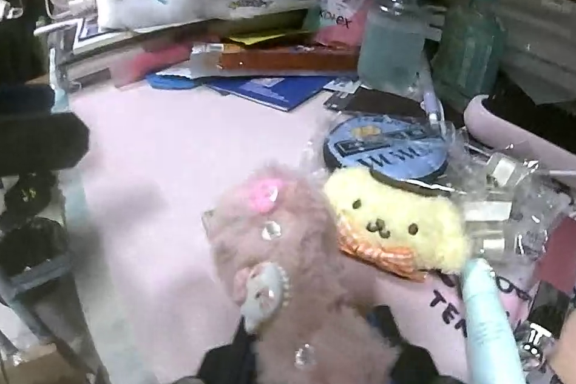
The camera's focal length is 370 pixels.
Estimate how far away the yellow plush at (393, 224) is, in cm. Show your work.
Real size ≈ 3.3 cm
Edges: (379, 265), (406, 191)
Apparent size = √((406 - 379)² + (265 - 191)²) = 79 px
Distance = focal length × real size / apparent size = 370 × 3.3 / 79 = 15.5 cm
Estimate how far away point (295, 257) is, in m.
0.108
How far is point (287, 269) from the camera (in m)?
0.106
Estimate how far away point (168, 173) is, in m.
0.192
